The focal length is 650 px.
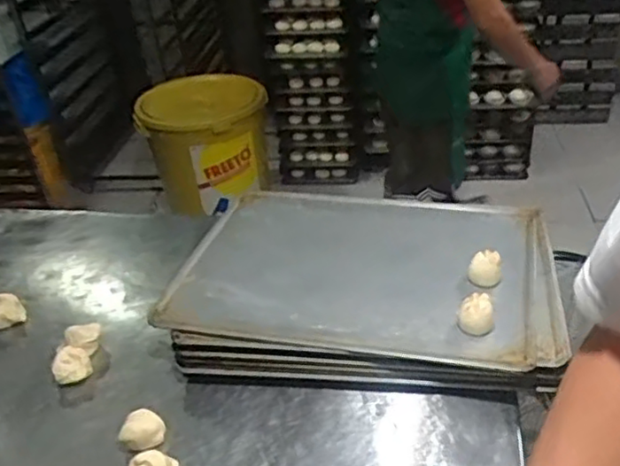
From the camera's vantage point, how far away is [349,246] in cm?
89.9

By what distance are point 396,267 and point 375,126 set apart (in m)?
1.83

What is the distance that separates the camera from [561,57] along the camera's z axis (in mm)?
2665

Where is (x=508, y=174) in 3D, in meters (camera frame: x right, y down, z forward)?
(0.835, -0.244, 2.695)

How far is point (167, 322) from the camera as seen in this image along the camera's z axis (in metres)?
0.79

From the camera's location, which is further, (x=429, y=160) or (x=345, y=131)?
(x=345, y=131)

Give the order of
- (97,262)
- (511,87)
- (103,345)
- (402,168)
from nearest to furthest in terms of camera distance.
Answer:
(103,345)
(97,262)
(402,168)
(511,87)

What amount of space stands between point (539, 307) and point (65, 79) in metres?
2.43

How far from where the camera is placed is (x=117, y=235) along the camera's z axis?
1.06m

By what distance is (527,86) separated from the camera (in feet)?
8.11

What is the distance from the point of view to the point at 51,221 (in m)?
1.10

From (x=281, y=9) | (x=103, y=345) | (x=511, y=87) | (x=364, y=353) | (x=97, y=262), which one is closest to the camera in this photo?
(x=364, y=353)

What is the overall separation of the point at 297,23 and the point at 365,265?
1.64 metres

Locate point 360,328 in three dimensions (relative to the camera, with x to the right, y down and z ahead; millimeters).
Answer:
(61, 113, 763)

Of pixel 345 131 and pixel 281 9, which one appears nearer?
pixel 281 9

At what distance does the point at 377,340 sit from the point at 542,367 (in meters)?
0.19

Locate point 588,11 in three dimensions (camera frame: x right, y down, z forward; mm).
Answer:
(1109, -882, 2574)

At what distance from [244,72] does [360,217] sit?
1623 millimetres

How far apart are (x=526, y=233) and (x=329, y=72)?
171.1cm

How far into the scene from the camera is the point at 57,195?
2583mm

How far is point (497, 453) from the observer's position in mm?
656

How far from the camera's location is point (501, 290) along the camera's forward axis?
80.6 cm

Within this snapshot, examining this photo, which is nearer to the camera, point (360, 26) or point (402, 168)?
point (402, 168)
